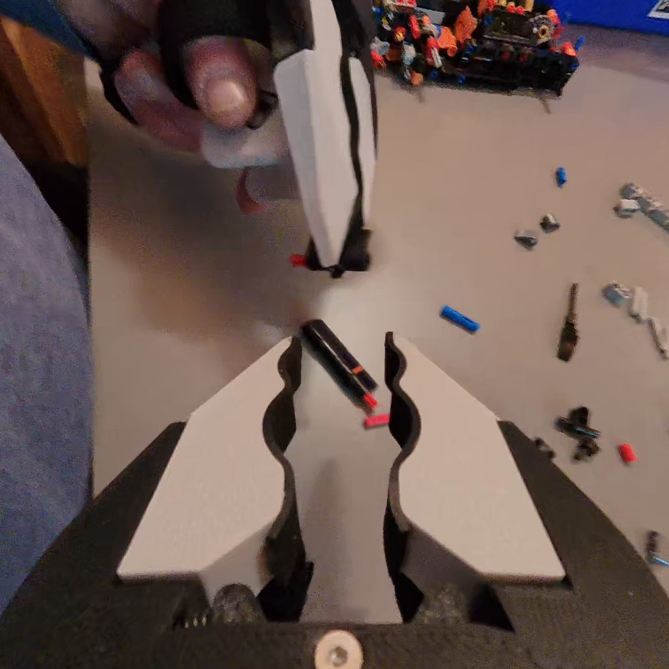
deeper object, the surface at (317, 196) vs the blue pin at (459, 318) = blue pin at (459, 318)
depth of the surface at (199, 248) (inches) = 9.1
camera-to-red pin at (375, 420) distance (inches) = 7.8
